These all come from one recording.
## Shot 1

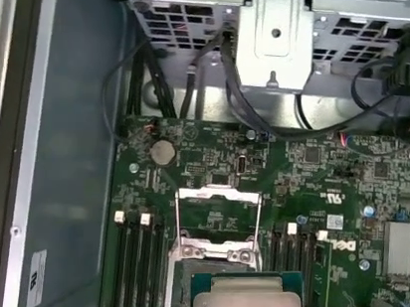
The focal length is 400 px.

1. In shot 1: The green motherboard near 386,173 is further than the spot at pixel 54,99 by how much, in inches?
About 3.8 inches
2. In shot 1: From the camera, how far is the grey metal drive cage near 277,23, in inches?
About 10.0 inches
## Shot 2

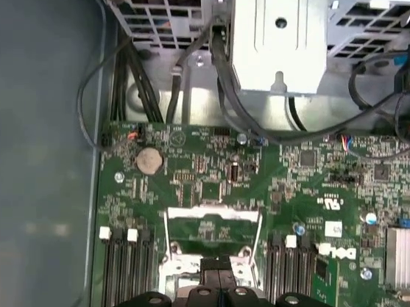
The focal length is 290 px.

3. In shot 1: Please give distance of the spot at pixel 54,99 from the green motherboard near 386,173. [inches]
About 10.0 inches
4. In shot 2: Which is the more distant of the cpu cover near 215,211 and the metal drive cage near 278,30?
The cpu cover
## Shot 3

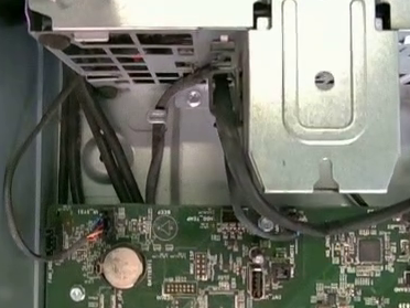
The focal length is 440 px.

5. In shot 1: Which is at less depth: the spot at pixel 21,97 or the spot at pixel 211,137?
The spot at pixel 21,97
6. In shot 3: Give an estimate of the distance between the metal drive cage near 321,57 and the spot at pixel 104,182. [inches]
About 5.5 inches
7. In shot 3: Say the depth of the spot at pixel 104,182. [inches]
About 9.3 inches
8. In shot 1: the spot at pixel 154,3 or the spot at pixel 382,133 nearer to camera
The spot at pixel 154,3
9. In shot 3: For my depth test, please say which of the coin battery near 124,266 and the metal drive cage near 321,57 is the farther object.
The coin battery
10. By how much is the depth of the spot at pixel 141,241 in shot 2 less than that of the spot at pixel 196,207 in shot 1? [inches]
4.2 inches
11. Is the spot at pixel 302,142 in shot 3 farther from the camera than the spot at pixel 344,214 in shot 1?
No
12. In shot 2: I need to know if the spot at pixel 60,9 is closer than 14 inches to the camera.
Yes
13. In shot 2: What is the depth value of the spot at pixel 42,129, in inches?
About 6.0 inches
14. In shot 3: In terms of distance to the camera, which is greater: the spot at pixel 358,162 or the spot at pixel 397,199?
The spot at pixel 397,199
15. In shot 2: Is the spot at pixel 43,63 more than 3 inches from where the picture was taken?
Yes
